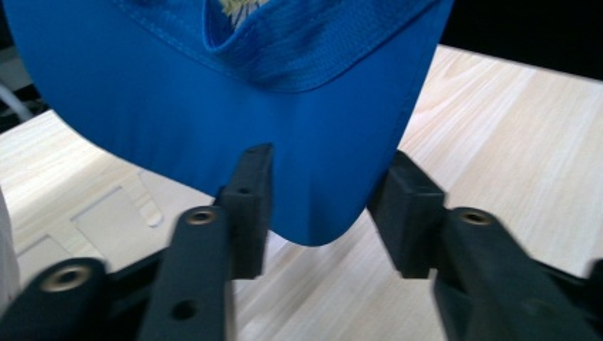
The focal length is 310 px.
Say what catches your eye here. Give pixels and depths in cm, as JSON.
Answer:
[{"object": "blue brim", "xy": [214, 91], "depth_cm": 15.1}]

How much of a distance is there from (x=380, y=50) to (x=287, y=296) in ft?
0.48

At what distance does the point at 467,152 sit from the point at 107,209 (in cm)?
28.7

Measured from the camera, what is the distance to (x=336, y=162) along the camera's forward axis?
0.341ft

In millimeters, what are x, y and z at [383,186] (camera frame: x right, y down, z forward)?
(25, 5, 94)

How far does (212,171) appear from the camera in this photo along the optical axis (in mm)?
167

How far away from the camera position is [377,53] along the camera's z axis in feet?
0.28

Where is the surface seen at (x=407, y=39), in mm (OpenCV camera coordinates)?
(31, -39, 91)

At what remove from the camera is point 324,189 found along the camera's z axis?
113 millimetres

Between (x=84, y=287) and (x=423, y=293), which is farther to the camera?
(x=423, y=293)

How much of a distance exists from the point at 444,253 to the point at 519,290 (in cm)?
2.3

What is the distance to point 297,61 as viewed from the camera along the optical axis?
0.352ft

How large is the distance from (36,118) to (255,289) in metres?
0.34

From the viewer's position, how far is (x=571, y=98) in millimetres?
267

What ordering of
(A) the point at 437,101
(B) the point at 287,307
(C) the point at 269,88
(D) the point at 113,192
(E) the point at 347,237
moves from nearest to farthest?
(C) the point at 269,88
(B) the point at 287,307
(E) the point at 347,237
(D) the point at 113,192
(A) the point at 437,101

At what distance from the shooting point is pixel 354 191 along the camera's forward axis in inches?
4.02

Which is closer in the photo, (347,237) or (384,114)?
(384,114)

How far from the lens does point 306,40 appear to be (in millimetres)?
109
